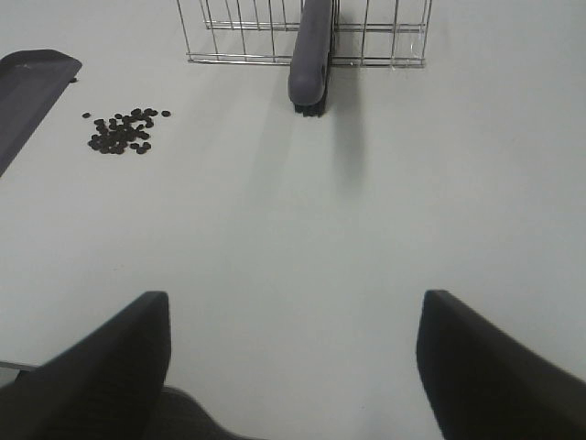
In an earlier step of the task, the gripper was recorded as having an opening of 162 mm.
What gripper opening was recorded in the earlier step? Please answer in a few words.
162 mm
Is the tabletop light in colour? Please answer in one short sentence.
Yes, the tabletop is light in colour.
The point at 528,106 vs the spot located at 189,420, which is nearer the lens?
spot located at 189,420
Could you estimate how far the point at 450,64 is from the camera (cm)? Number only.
56.1
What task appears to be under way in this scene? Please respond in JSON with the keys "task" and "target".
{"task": "sweeping up", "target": "small dark bean-like pieces"}
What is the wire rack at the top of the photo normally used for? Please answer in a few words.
Holding or storing items
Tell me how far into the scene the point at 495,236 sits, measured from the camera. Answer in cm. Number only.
40.3
